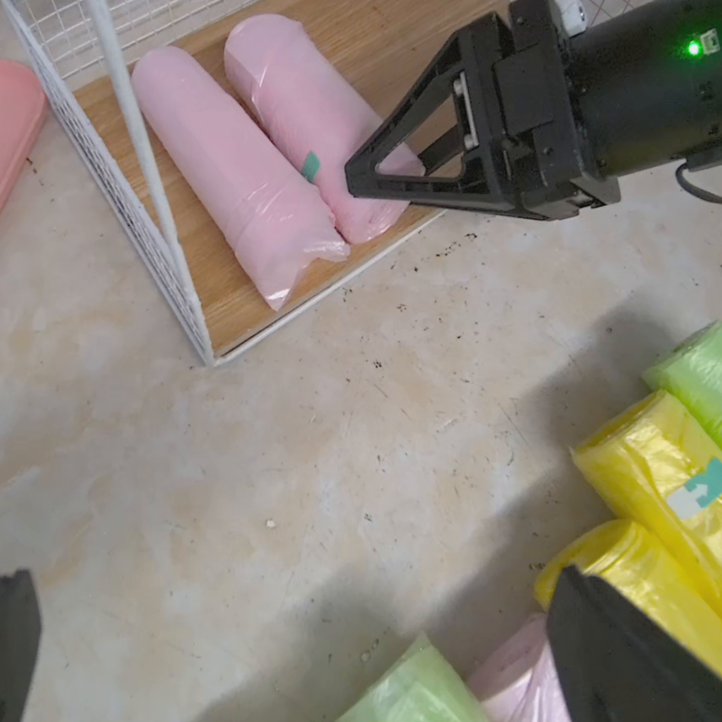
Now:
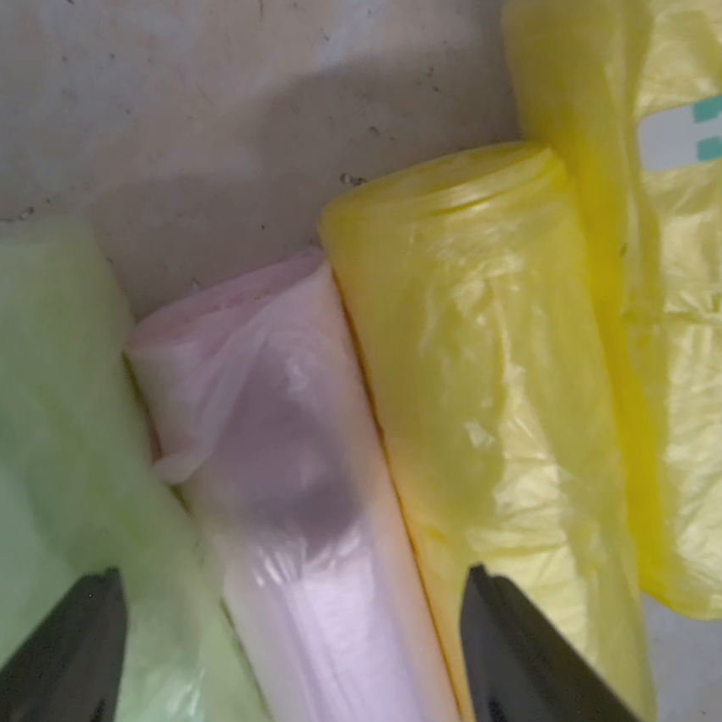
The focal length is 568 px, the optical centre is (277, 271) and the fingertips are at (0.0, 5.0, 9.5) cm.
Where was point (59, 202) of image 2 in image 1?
[392, 630]
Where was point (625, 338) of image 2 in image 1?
out of view
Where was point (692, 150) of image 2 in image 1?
[696, 504]
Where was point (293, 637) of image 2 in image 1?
out of view
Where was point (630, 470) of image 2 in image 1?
out of view
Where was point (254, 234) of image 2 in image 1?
[496, 616]
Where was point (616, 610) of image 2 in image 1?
out of view
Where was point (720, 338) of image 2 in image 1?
out of view
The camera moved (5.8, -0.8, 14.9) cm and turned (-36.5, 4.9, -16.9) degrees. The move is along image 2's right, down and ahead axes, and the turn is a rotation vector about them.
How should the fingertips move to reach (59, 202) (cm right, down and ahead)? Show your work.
Same point in image 1: (392, 630)
Lens distortion: small
Corrected for the turn = (392, 630) rotated by (36.5, -4.9, 16.9) degrees = (285, 240)
Disparity in x = 285 - 59 = 226 px
Pixels from centre = 285 - 277 = 8 px
Depth = (focal length * move right - pixels from centre * move ahead) / disparity = (568 * 5.8 - 8 * 14.9) / 226 = (3294.4 - 119.2) / 226 = 3175.2 / 226 = 14.0 cm
Right of the camera = (x - centre x) * depth / focal length = (59 - 277) * 14.0 / 568 = -5.4 cm
Down from the camera = (y - centre y) * depth / focal length = (202 - 271) * 14.0 / 568 = -1.7 cm
From the fingertips = (right, down, depth) - fingertips = (-5.4, -1.7, 14.0) - (0.0, 5.0, 9.5) = (-5.4, -6.7, 4.5) cm
Between the fingers? no
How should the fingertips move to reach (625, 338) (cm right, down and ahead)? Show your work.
Same point in image 1: out of view, so can't triangulate
Depth ~ 11.2 cm
Right of the camera = (x - centre x) * depth / focal length = (625 - 277) * 11.2 / 568 = 6.9 cm
Down from the camera = (y - centre y) * depth / focal length = (338 - 271) * 11.2 / 568 = 1.3 cm
From the fingertips = (right, down, depth) - fingertips = (6.9, 1.3, 11.2) - (0.0, 5.0, 9.5) = (6.9, -3.7, 1.7) cm
Between the fingers? no
